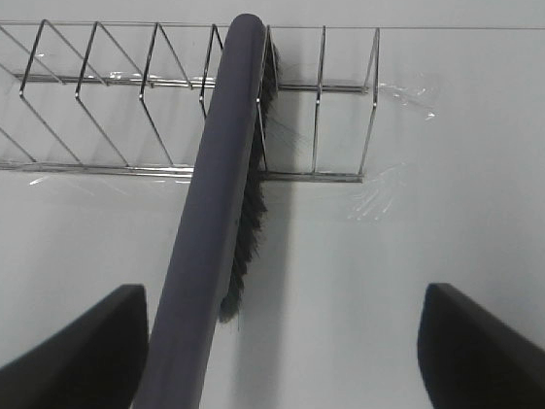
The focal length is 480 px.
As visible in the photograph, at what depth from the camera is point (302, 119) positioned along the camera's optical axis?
15.87 inches

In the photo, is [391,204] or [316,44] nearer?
[391,204]

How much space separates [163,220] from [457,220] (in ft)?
0.74

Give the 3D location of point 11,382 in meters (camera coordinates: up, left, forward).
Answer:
(-0.027, 0.040, 0.076)

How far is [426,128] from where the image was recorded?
396mm

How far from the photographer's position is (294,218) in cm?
37.8

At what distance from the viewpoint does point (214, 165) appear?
278 millimetres

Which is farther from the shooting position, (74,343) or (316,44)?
(316,44)

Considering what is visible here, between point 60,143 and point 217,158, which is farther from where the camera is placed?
point 60,143

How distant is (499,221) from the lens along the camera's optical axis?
369mm

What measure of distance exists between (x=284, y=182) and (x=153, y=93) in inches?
5.46

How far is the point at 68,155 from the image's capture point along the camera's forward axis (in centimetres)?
40.3

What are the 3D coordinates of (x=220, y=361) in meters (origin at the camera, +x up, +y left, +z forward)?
(-0.111, 0.037, 0.347)

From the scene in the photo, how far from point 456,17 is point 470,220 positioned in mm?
188

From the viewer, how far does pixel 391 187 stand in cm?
38.1

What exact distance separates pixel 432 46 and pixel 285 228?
208 millimetres

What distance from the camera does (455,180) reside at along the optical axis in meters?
0.38

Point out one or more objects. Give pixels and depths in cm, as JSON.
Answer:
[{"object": "brush", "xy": [211, 230], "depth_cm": 25.3}]
